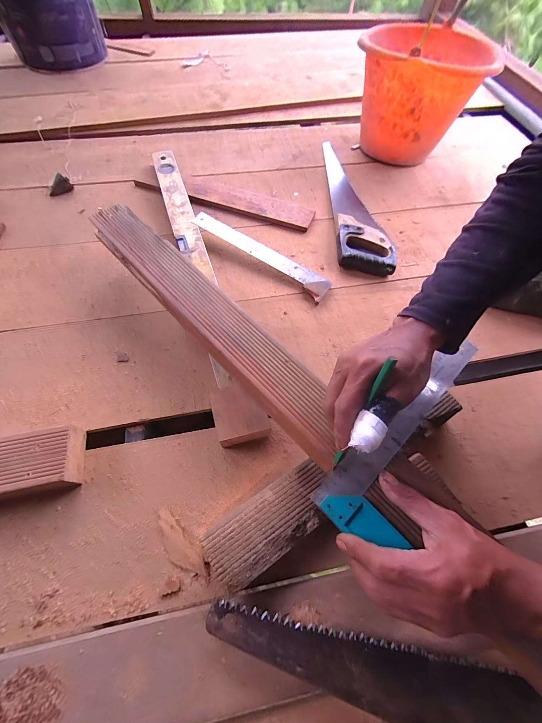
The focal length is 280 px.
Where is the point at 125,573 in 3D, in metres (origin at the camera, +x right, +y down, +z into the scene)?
(-0.170, 0.247, 0.331)

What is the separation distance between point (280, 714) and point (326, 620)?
90 mm

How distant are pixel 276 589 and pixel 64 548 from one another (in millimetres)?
256

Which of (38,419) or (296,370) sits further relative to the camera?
(38,419)

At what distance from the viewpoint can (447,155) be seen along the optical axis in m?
0.778

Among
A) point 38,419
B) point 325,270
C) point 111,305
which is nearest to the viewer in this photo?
point 38,419

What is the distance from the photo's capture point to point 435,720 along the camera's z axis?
0.267 m

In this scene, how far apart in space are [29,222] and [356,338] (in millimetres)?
706

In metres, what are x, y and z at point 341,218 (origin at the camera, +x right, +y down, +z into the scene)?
(0.150, -0.305, 0.606)

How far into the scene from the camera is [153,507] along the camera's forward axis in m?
0.362

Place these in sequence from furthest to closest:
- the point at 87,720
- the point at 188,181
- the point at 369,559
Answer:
1. the point at 188,181
2. the point at 87,720
3. the point at 369,559

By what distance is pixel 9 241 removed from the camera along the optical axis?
562 millimetres

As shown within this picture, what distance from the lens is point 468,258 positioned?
0.292m

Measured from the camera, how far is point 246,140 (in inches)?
30.08

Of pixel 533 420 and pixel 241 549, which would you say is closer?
pixel 241 549

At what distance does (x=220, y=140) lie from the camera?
768 mm

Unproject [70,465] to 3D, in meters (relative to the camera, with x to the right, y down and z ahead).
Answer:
(-0.247, 0.128, 0.349)

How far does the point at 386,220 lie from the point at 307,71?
0.757m

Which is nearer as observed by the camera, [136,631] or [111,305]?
[136,631]

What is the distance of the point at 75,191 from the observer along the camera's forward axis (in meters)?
0.637

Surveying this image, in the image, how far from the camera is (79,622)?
1.013ft

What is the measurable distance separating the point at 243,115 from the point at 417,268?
0.698 meters

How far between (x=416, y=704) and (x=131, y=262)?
24.41 inches
